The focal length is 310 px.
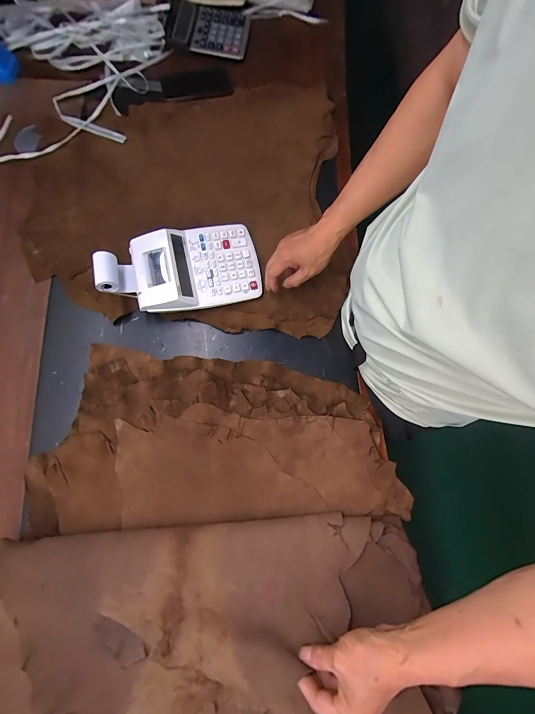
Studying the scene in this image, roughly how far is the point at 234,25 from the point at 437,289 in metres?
0.993

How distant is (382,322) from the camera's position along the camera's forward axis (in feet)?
1.160

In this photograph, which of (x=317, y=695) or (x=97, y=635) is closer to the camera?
(x=317, y=695)

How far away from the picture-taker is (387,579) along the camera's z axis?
0.460m

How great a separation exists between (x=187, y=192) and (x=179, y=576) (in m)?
0.705

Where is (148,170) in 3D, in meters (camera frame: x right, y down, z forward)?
(-0.256, -0.401, 0.669)

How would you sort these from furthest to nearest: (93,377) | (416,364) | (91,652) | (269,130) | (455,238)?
(269,130) > (93,377) > (91,652) > (416,364) > (455,238)

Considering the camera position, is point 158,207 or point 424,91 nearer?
point 424,91

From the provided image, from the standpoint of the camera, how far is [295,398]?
54.3 cm

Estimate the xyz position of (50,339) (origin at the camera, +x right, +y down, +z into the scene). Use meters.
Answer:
(-0.394, -0.032, 0.564)

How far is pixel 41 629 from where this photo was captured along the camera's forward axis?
419mm

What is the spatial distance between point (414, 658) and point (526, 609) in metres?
0.120

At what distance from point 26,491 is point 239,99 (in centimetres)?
91.0

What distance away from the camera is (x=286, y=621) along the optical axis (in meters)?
0.409

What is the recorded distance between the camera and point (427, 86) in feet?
1.150

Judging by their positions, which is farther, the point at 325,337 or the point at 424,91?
the point at 325,337

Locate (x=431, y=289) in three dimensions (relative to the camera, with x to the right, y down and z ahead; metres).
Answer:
(0.148, -0.061, 0.279)

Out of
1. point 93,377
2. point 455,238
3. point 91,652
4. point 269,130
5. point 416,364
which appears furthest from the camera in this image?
point 269,130

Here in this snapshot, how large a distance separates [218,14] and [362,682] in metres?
1.354

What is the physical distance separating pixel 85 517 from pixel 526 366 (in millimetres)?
584

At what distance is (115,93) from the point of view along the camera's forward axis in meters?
0.720

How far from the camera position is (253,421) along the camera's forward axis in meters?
0.526

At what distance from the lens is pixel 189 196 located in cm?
67.0
